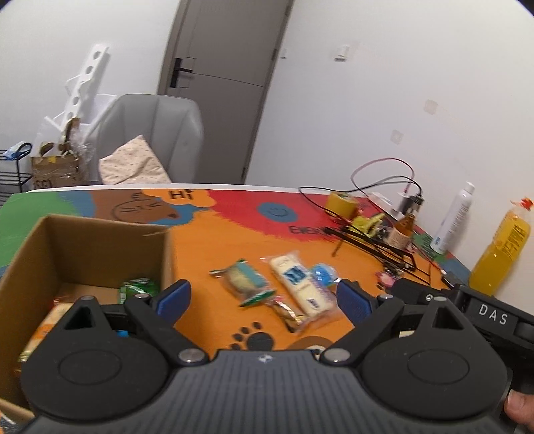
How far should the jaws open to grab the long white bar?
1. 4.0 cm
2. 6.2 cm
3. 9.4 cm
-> 1
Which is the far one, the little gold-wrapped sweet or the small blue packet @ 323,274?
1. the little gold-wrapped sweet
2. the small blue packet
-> 2
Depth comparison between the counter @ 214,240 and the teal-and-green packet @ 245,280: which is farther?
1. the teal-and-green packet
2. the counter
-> 2
